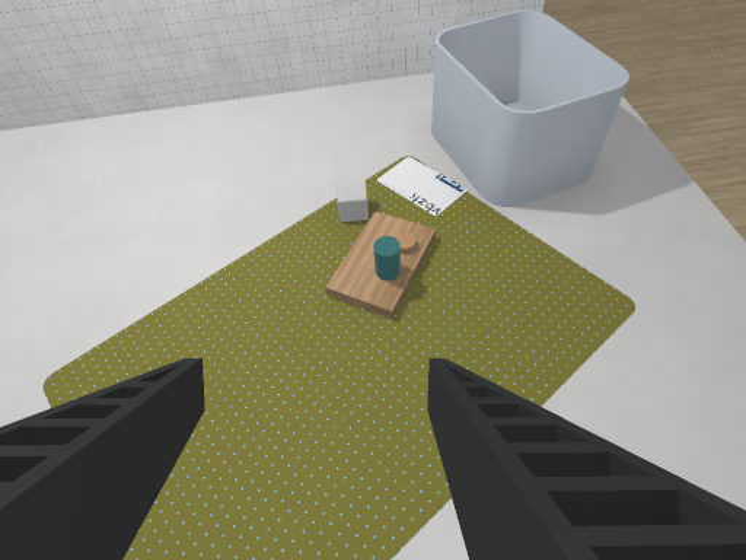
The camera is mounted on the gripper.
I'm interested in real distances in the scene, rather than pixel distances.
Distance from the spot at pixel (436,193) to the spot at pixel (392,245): 13.1 centimeters
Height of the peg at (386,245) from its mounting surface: 3.4 centimeters
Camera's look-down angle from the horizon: 52°
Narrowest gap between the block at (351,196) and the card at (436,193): 2.9 centimeters
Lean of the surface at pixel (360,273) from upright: 90°
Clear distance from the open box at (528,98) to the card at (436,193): 0.8 centimeters
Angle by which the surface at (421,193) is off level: 0°
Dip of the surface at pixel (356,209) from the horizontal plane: 90°
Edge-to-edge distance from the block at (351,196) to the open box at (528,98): 11.1 centimeters
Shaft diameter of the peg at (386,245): 2.3 centimeters
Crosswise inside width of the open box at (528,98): 12.5 centimeters
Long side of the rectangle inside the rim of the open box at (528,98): 16.2 centimeters
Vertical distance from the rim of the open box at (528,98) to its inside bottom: 10.6 centimeters
